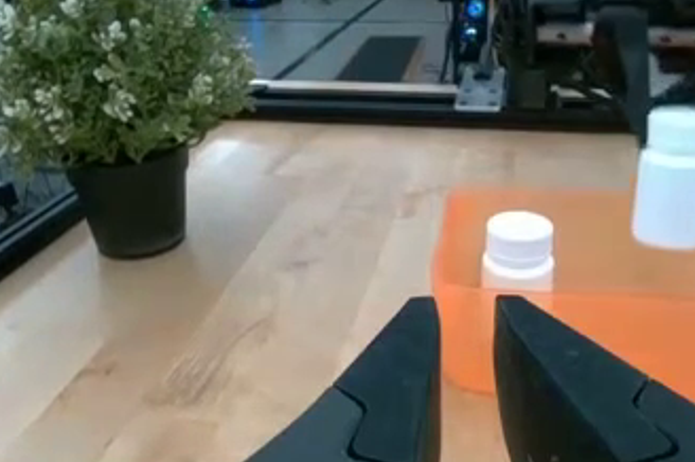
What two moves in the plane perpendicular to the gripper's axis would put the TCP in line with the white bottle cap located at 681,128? right 5.2 inches, down 1.1 inches
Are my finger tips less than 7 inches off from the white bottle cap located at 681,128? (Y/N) N
